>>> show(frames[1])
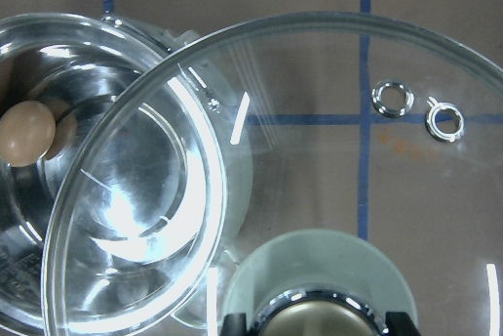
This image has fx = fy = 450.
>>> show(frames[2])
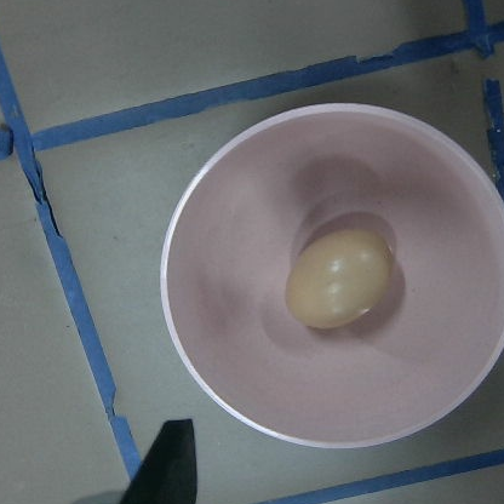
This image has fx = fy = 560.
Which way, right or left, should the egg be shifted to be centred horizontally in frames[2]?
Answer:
left
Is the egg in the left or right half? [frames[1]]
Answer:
left
